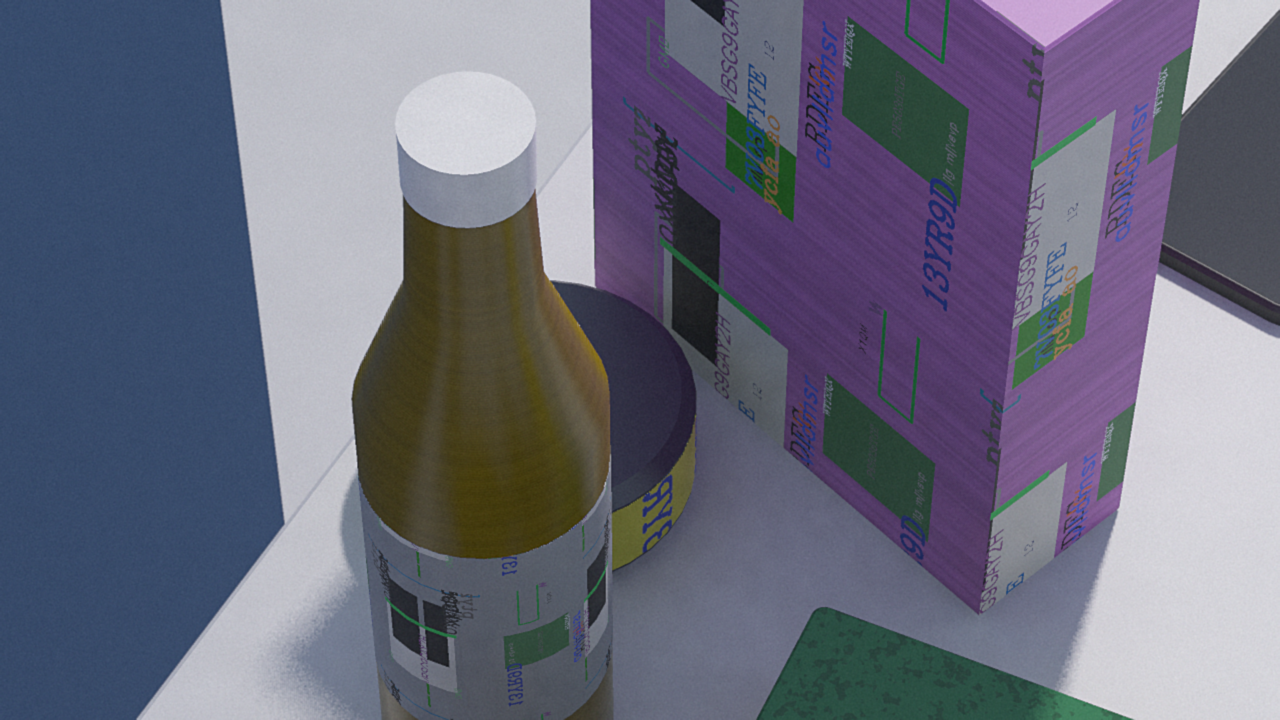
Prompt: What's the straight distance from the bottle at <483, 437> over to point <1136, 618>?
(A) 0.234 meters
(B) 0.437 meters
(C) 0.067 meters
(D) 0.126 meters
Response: A

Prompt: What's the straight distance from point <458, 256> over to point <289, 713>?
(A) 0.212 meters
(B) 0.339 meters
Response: A

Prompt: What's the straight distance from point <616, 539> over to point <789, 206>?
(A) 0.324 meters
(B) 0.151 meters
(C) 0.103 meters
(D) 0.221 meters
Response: C

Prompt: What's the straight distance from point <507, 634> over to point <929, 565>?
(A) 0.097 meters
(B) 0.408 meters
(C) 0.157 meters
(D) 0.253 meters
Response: C

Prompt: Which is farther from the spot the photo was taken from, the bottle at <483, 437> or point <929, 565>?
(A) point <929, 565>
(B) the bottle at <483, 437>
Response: A

